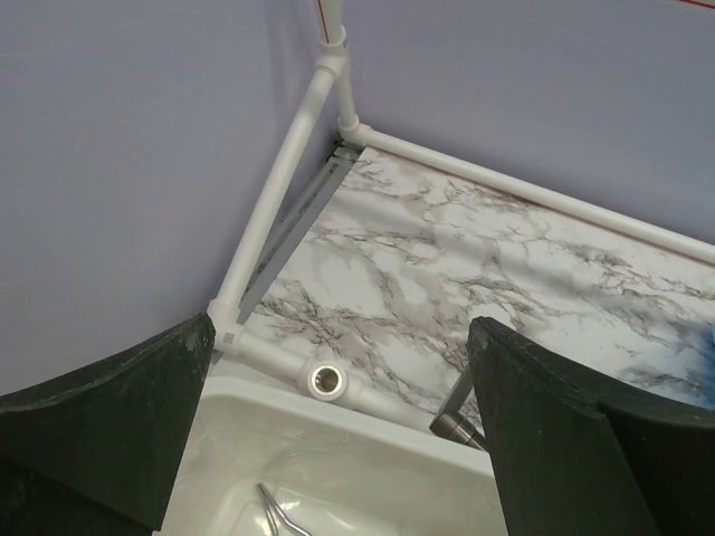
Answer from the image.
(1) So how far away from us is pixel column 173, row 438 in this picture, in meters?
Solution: 0.117 meters
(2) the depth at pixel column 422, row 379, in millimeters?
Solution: 485 millimeters
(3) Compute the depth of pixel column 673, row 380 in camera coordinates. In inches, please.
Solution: 20.3 inches
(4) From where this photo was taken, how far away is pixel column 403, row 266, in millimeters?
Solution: 578 millimeters
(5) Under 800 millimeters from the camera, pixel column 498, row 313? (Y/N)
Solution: Y
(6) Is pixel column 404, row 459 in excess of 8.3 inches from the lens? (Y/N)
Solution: Y
